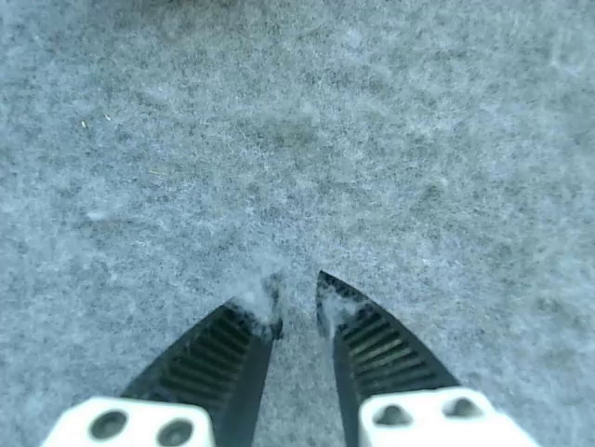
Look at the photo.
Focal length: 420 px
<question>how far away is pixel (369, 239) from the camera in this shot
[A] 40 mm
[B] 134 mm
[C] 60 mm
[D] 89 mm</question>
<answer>[B] 134 mm</answer>
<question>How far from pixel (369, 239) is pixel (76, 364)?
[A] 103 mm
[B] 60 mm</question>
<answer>[A] 103 mm</answer>
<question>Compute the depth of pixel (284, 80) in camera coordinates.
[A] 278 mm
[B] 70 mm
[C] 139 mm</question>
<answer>[C] 139 mm</answer>
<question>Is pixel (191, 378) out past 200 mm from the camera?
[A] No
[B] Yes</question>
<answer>[A] No</answer>
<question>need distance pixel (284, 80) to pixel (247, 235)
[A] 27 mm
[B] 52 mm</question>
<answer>[B] 52 mm</answer>
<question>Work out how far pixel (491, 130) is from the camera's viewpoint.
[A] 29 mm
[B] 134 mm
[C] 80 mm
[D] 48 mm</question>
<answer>[B] 134 mm</answer>
